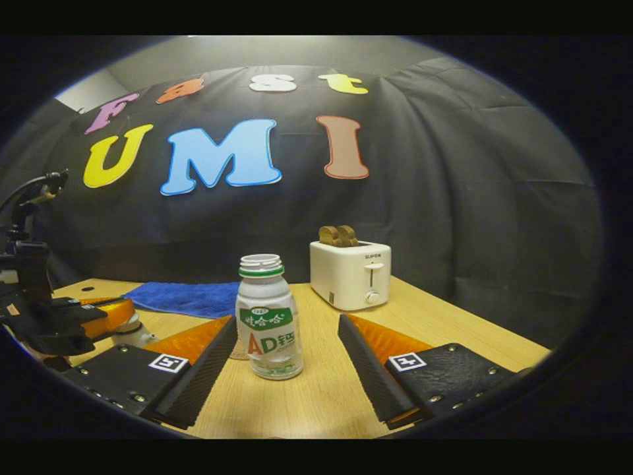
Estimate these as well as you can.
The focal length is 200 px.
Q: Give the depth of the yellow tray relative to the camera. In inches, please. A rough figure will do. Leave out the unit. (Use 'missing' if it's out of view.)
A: missing
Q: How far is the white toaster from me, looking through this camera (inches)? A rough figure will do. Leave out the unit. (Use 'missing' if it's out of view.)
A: 14
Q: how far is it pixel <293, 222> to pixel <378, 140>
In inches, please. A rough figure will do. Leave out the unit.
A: 17
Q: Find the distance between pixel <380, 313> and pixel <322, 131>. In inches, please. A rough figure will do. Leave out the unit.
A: 22
